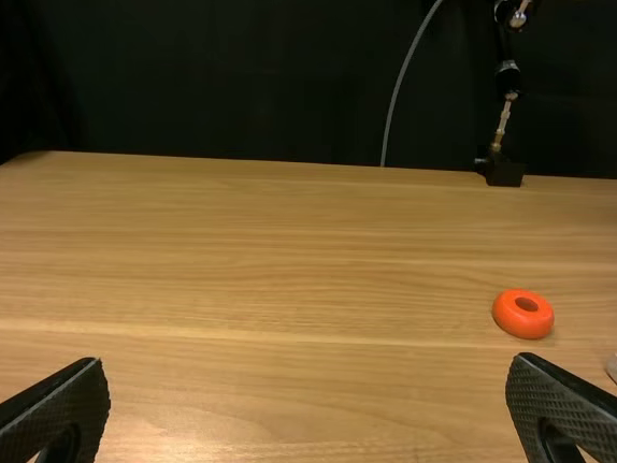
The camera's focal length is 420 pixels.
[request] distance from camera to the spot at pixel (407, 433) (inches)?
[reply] 9.7 inches
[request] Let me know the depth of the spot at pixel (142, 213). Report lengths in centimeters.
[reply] 45.8 centimeters
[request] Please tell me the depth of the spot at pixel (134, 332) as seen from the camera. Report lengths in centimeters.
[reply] 30.4 centimeters
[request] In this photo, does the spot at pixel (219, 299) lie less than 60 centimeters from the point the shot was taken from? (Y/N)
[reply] Y
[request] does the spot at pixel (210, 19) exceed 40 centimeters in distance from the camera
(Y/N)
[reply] Y
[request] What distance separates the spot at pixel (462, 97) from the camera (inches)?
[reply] 26.2 inches
